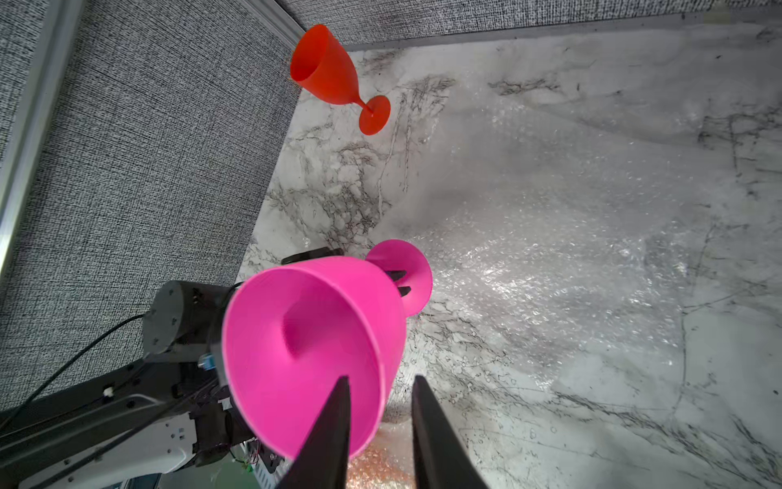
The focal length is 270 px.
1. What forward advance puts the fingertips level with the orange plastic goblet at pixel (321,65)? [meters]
0.379 meters.
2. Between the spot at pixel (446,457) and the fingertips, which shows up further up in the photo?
The fingertips.
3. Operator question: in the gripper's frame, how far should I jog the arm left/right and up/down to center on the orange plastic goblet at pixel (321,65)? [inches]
3.4 inches to the left, then 4.7 inches up.
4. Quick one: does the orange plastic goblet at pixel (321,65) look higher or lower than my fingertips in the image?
Higher.
